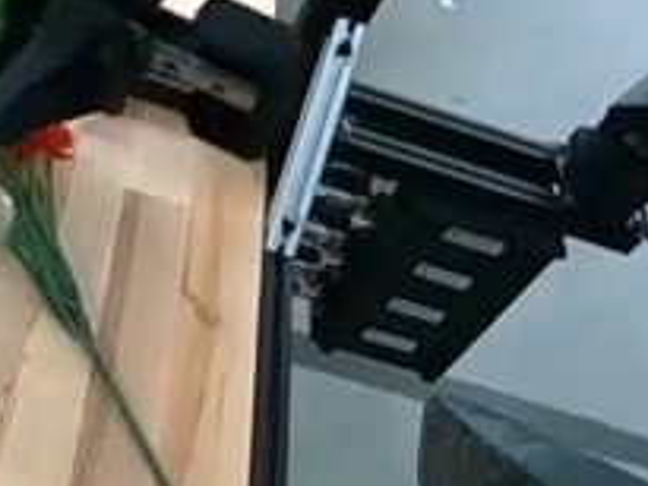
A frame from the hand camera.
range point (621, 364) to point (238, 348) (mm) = 1677
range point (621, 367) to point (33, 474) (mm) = 1805
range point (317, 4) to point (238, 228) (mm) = 151
